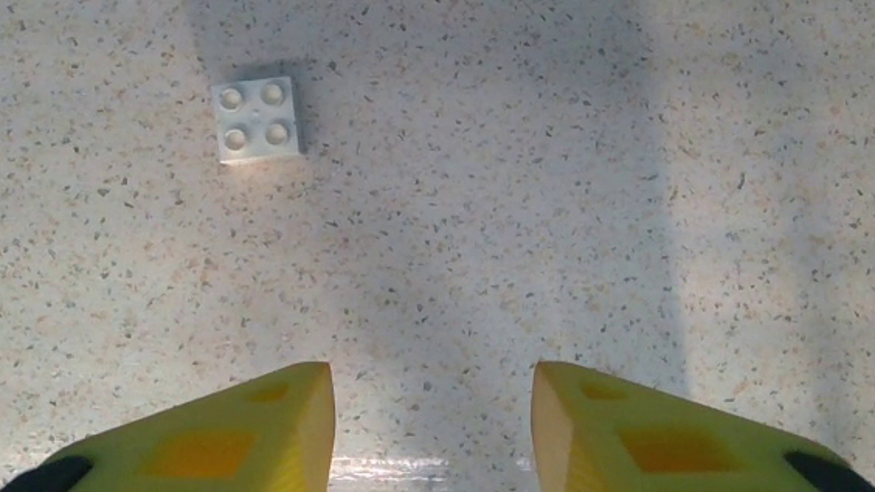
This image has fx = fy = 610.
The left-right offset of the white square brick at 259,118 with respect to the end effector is 7 centimeters to the left.
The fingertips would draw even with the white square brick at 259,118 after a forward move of 16 centimeters.
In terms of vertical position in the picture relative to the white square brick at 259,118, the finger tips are further down.
